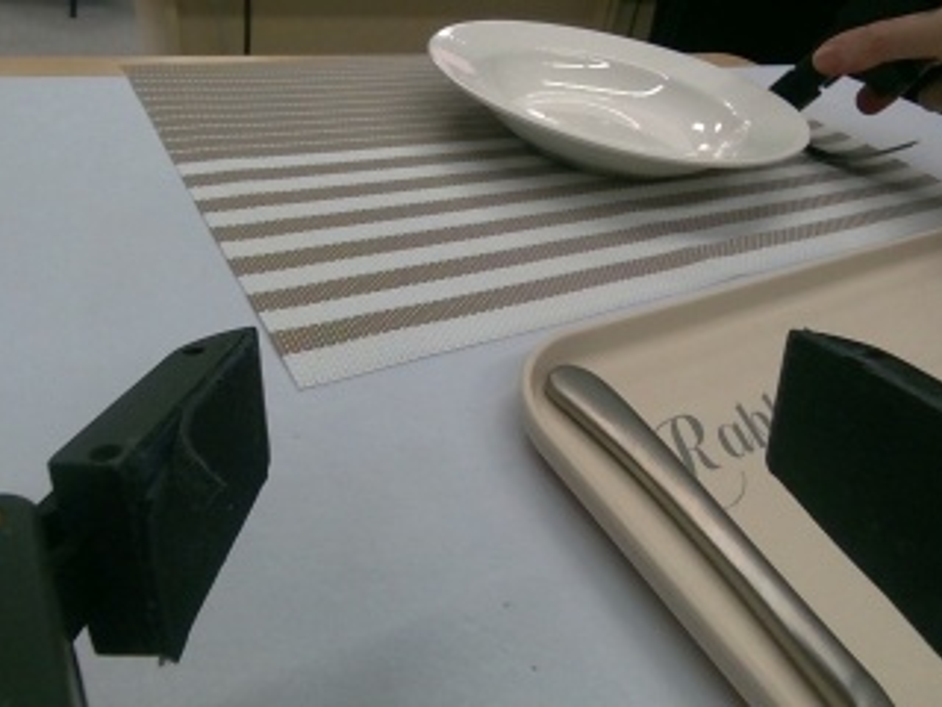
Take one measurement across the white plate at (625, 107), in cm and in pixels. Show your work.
Actual span ≈ 18.7 cm
Edges: (443, 70), (803, 142)
Span in the image = √((803 - 443)² + (142 - 70)²) = 367 px
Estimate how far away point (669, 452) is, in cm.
17.7
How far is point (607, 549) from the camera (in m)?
0.160
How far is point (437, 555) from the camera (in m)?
0.152
